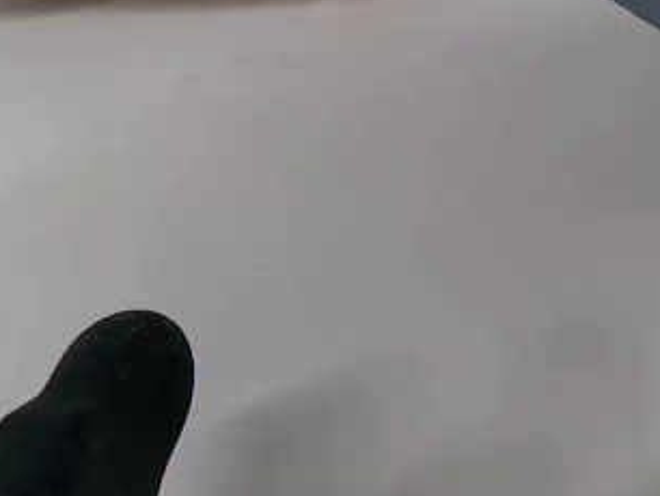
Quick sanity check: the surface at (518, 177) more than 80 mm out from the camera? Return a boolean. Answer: True
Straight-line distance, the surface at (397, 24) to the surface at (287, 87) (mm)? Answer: Around 42 mm.
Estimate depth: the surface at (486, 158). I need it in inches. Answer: Around 7.5 in.
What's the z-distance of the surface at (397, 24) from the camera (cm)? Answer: Around 23.8 cm.
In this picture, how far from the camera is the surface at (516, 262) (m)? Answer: Around 0.163 m.
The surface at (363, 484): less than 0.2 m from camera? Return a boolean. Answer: True
